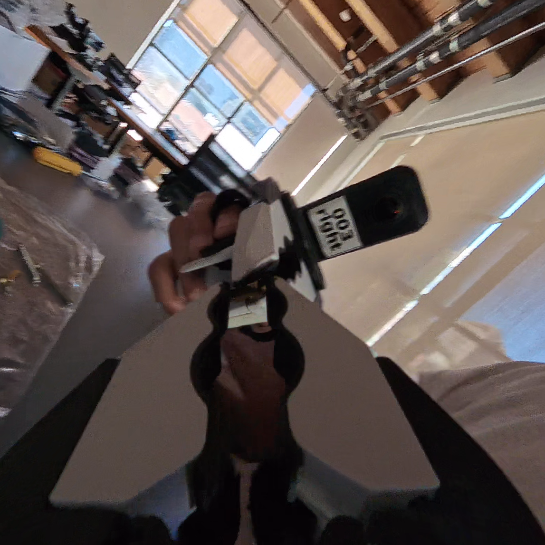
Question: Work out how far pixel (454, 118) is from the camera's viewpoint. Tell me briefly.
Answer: The z-distance from the camera to pixel (454, 118) is 4012 millimetres.

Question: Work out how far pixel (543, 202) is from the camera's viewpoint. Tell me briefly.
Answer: The z-distance from the camera to pixel (543, 202) is 2312 millimetres.

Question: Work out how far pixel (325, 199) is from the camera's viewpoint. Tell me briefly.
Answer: The z-distance from the camera to pixel (325, 199) is 286 millimetres.

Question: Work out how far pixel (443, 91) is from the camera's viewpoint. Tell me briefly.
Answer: The z-distance from the camera to pixel (443, 91) is 4755 millimetres.

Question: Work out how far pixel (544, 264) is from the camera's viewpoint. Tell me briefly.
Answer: The z-distance from the camera to pixel (544, 264) is 1989 millimetres.

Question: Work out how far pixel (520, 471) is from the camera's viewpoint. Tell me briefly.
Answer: The z-distance from the camera to pixel (520, 471) is 260 millimetres.

